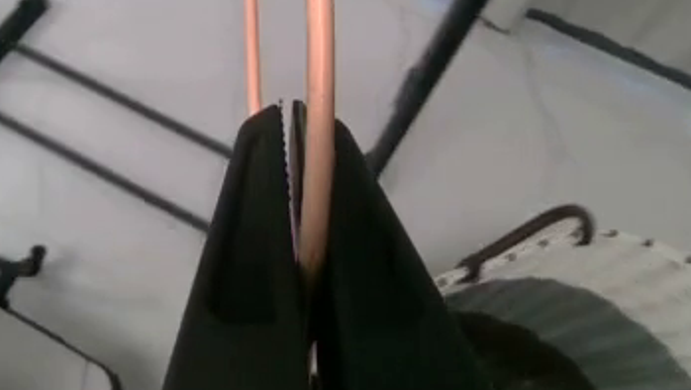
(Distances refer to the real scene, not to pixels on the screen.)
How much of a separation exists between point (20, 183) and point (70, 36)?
32.3 cm

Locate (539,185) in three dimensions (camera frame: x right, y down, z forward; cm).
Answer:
(35.6, -2.2, 127.7)

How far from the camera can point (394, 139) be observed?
736mm

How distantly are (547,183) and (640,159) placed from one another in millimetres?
215

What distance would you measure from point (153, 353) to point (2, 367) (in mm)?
306

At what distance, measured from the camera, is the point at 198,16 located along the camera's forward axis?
1251 mm

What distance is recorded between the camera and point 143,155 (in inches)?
43.51

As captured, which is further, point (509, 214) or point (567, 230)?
point (509, 214)

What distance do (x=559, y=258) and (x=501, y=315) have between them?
0.225 meters

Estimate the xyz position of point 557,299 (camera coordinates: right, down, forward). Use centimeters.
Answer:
(25.7, 12.8, 86.0)

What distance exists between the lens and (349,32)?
4.319 ft

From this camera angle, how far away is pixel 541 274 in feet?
2.583

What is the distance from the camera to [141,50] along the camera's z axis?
1191 millimetres

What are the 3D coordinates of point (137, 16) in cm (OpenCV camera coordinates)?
(-41.8, -35.9, 121.9)

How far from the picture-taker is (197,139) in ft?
3.722

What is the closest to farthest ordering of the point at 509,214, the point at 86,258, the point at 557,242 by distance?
the point at 557,242 < the point at 86,258 < the point at 509,214

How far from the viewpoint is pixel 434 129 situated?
4.173 ft

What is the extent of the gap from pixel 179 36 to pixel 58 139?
0.320 m

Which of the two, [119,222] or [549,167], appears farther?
[549,167]

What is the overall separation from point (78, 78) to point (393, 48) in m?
0.633

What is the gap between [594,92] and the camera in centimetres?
139.0

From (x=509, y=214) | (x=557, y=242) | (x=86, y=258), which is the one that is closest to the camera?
(x=557, y=242)

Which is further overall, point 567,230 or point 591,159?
point 591,159
